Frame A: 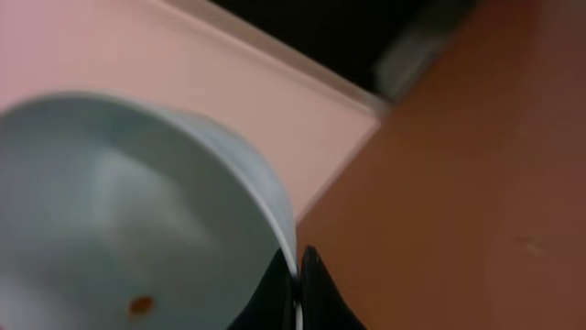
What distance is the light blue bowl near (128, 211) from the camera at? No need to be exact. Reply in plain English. That's 14 centimetres.
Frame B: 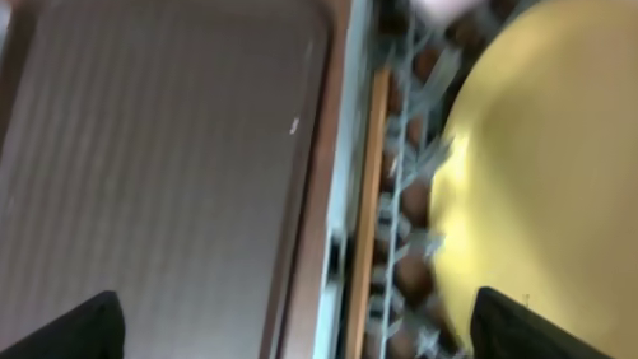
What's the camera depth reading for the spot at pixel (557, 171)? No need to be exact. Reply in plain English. That's 23 centimetres.
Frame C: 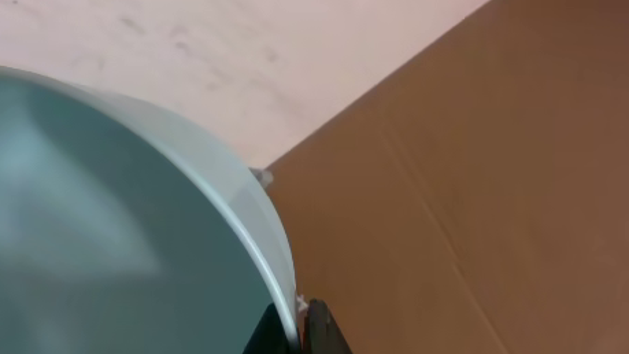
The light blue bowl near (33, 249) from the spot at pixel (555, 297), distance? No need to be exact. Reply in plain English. Roughly 40 centimetres in a straight line.
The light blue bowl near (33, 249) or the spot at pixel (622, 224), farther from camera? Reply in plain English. The spot at pixel (622, 224) is further.
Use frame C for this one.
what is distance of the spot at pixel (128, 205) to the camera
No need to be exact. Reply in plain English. About 13 centimetres from the camera.
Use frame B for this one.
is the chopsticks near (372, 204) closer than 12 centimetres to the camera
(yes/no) no
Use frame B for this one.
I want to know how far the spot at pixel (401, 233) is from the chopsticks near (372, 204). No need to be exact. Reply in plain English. Around 3 centimetres, point to point.
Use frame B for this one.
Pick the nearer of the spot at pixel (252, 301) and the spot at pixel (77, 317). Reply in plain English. The spot at pixel (77, 317) is nearer.
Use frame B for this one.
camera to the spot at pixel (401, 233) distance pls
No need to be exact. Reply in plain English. Close to 31 centimetres.
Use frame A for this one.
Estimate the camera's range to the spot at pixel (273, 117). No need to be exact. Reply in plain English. Estimated at 44 centimetres.
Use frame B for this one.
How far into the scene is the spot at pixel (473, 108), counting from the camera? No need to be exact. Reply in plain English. Its depth is about 28 centimetres.
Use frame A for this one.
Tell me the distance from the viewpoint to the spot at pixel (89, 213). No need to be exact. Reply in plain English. Maybe 13 centimetres.
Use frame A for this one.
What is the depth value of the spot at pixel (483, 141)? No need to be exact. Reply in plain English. I'd say 43 centimetres.
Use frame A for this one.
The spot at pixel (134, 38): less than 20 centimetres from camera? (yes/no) no
